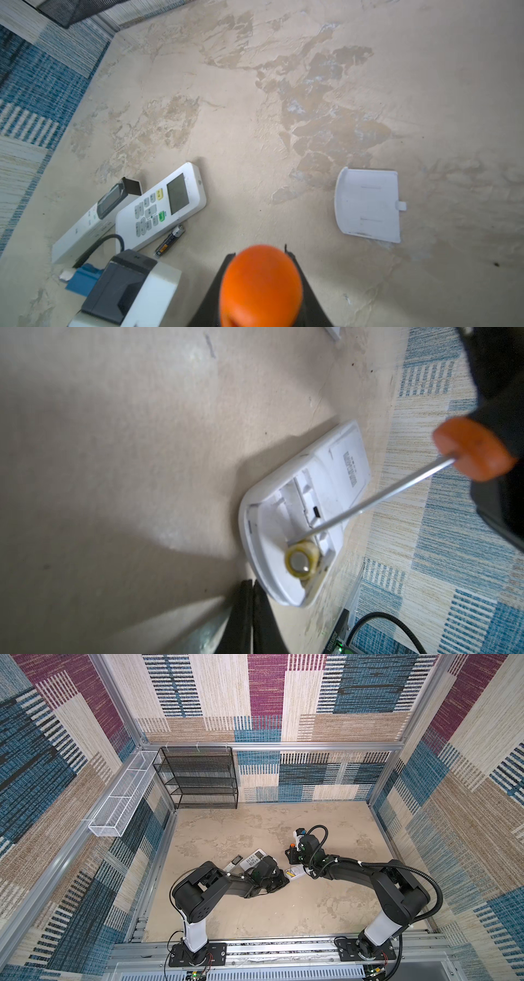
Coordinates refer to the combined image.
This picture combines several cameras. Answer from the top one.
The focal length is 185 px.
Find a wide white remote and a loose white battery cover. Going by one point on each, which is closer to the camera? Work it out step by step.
Wide white remote: at (161, 206), depth ≈ 21.3 cm
Loose white battery cover: at (368, 205), depth ≈ 14.1 cm
Depths: 14.1 < 21.3
Answer: loose white battery cover
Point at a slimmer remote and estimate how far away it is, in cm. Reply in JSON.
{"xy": [90, 223], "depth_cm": 24.3}
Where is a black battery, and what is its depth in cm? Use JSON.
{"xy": [170, 240], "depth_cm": 20.3}
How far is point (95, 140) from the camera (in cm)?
36.5
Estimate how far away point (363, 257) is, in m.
0.135
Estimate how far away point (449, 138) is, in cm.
13.6
